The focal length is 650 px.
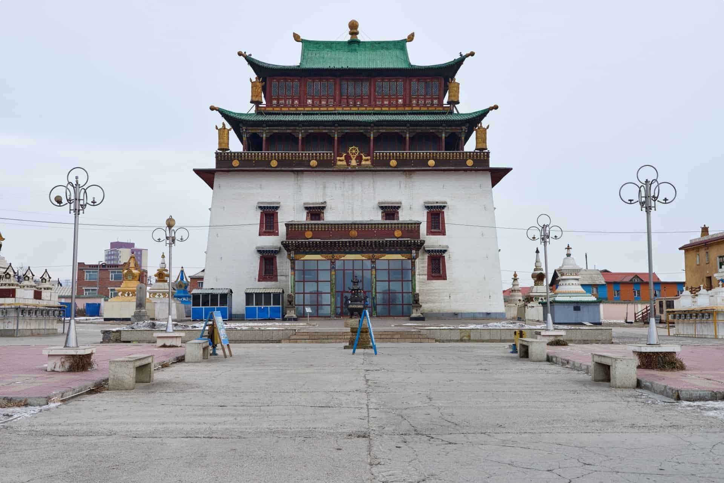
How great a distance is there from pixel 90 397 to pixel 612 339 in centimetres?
2235

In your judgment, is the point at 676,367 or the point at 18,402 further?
the point at 676,367

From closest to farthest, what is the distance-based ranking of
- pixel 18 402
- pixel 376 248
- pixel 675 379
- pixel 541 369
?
pixel 18 402 → pixel 675 379 → pixel 541 369 → pixel 376 248

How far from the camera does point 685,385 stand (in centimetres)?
1072

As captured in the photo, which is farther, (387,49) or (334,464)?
(387,49)

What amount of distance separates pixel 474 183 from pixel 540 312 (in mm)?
9972

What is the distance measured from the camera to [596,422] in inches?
332

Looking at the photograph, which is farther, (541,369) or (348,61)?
(348,61)

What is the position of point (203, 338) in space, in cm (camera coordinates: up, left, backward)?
(-278, 454, -1853)

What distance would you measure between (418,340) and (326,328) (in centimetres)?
501

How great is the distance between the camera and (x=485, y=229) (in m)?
44.4

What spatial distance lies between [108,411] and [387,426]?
4052 mm

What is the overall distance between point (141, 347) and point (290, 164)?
24494 millimetres

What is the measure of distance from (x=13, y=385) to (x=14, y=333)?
911 inches

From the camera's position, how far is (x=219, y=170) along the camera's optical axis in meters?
44.5

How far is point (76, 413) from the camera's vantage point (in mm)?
9086

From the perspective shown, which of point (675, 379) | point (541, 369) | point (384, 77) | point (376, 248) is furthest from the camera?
point (384, 77)

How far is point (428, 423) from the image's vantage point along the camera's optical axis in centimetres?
837

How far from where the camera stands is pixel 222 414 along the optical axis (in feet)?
29.6

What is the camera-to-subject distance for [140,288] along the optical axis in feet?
131

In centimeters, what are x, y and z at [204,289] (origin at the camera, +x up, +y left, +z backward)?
(-303, 997, -4106)

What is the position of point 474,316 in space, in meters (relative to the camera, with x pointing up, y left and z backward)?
(-4.89, -7.37, -42.47)

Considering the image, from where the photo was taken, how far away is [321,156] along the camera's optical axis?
1754 inches
